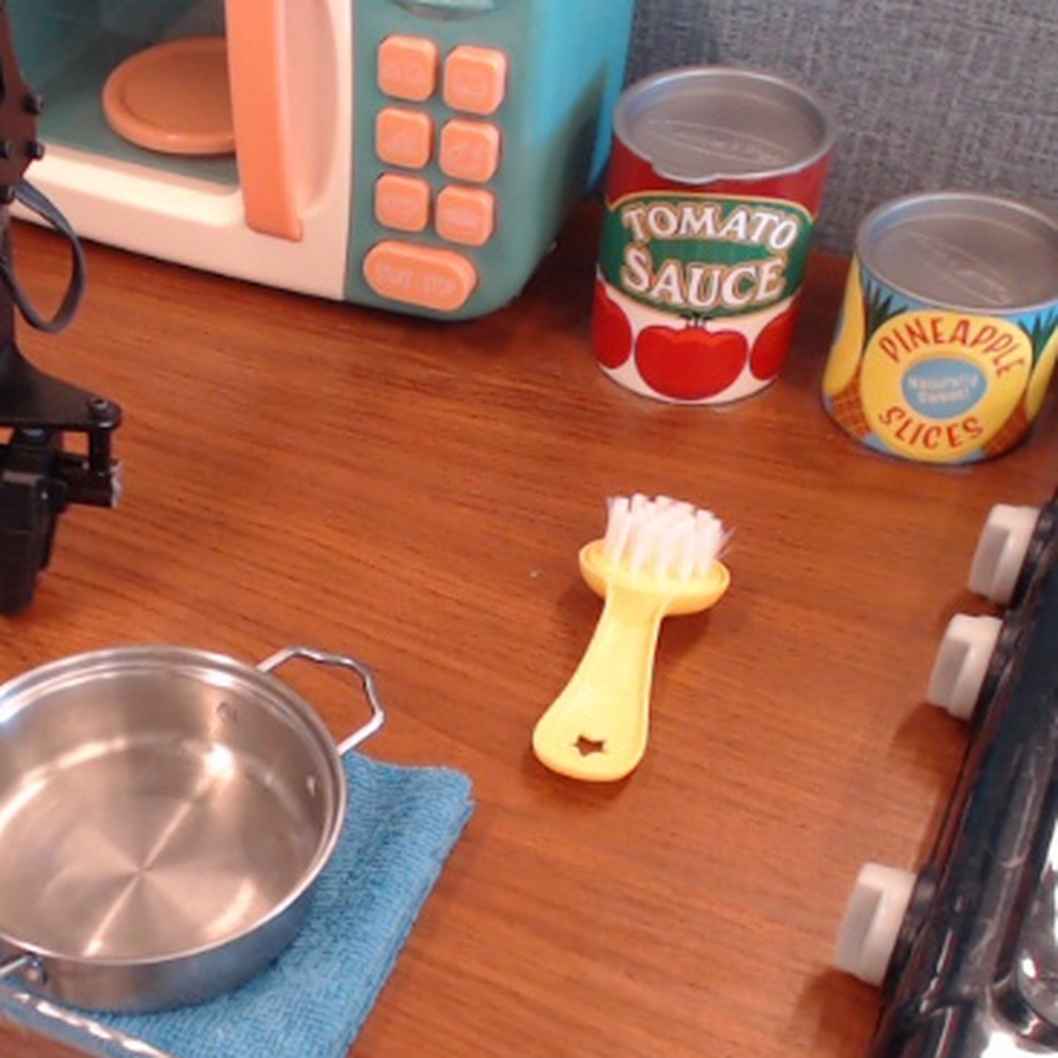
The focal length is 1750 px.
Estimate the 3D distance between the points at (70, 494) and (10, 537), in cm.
2.1
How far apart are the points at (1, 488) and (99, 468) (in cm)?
2.7
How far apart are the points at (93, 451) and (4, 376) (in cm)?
3.2
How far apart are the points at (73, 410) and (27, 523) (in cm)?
3.4
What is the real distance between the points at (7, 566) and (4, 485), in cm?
2.8
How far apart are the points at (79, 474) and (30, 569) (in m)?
0.032
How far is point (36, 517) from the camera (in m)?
0.478
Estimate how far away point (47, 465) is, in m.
0.472
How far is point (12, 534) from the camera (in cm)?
48.2
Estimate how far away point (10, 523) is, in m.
0.480
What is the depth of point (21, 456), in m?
0.474
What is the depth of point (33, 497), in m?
0.473
